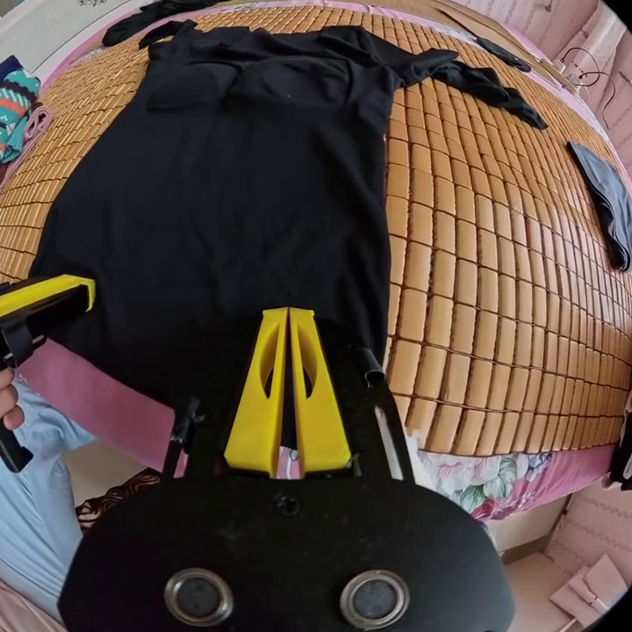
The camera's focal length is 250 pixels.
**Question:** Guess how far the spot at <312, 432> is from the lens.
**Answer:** 6.5 centimetres

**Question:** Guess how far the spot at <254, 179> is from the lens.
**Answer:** 17.5 centimetres

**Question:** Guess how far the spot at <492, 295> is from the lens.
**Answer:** 17.0 centimetres

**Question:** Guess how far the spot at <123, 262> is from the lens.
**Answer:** 16.0 centimetres

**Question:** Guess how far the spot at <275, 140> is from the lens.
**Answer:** 18.1 centimetres

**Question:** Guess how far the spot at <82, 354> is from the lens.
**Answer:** 14.7 centimetres

